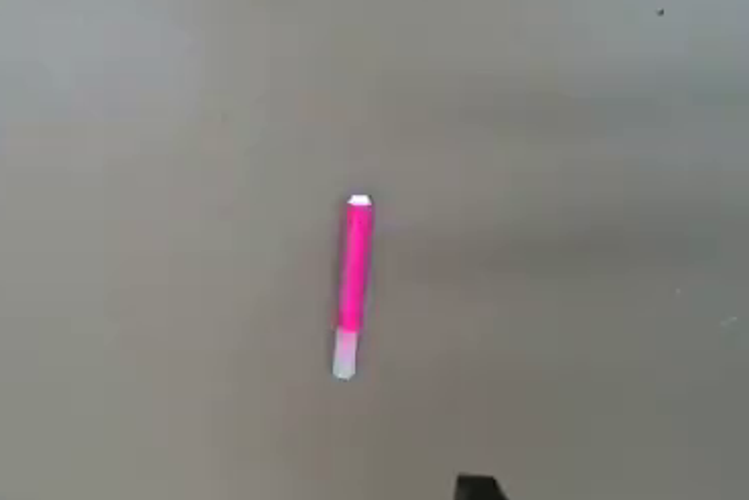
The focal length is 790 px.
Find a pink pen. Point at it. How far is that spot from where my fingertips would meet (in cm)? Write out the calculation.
Where the fingertips would meet: at (228, 486), depth ≈ 15.6 cm
Pink pen: at (358, 228), depth ≈ 54.6 cm
Ahead = object depth - fingertip depth = 54.6 - 15.6 = 39.0 cm
Right of the fingertips ≈ 6.9 cm
Down from the fingertips ≈ -5.2 cm
Distance = √(ahead² + right² + down²) = √(39.0² + 6.9² + (-5.2)²) = 39.9 cm
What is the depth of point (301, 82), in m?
0.536
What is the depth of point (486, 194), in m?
0.546
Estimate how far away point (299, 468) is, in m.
0.593
